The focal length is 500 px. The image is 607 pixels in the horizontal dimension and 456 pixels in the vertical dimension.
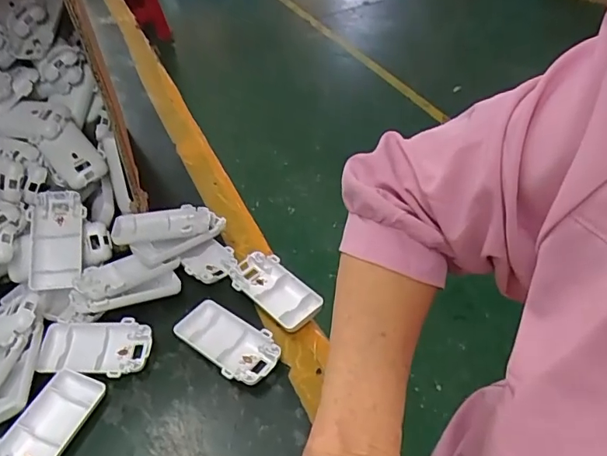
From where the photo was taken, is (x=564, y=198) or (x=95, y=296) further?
(x=95, y=296)

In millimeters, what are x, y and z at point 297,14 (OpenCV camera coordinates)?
(-33, -1122, 2610)

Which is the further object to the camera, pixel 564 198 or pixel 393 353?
pixel 393 353

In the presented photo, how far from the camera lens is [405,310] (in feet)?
1.104

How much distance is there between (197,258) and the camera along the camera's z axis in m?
0.502

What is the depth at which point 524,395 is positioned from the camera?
0.795ft

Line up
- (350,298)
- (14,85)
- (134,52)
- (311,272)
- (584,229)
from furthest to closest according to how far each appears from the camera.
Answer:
1. (311,272)
2. (134,52)
3. (14,85)
4. (350,298)
5. (584,229)

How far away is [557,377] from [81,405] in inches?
13.79

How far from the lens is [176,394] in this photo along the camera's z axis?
403 mm

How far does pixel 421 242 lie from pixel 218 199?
12.27 inches

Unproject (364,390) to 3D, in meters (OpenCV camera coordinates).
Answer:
(0.038, 0.099, 0.304)

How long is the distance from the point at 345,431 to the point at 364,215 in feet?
0.470

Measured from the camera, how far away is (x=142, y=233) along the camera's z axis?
0.496 metres

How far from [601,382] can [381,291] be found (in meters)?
0.144

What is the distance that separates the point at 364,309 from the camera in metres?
0.327

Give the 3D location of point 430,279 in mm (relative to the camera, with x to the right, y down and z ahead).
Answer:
(89, 36, 346)

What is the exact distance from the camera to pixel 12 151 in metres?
0.489

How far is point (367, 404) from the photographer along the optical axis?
0.300 meters

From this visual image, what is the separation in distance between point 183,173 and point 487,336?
2.902 feet

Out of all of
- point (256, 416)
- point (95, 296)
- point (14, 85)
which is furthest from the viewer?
point (14, 85)

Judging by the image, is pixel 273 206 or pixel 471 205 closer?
pixel 471 205

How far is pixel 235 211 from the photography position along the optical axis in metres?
0.559

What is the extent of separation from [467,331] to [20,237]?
1.008 meters
